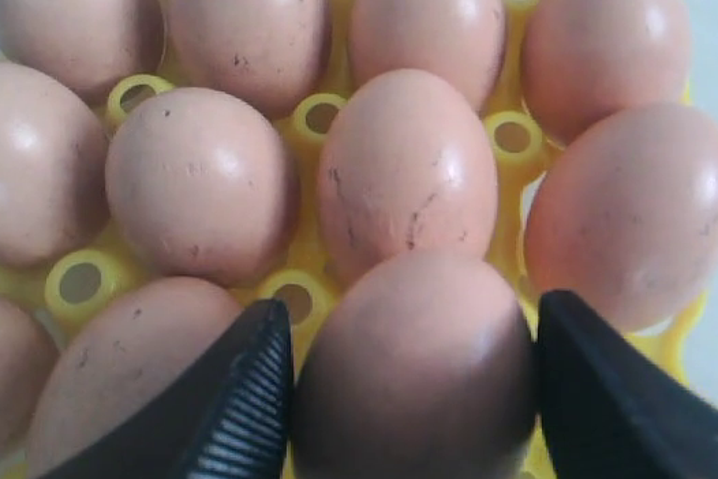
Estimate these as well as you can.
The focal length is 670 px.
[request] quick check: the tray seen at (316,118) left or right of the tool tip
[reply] left
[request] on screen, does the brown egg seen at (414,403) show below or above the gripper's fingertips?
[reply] below
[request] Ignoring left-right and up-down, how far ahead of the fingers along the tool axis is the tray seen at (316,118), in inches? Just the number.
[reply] 2.5
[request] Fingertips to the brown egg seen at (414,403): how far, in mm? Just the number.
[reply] 23
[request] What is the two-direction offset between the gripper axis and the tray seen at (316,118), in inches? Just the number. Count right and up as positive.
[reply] -0.9, 0.9
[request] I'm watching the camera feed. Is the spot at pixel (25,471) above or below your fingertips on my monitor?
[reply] below
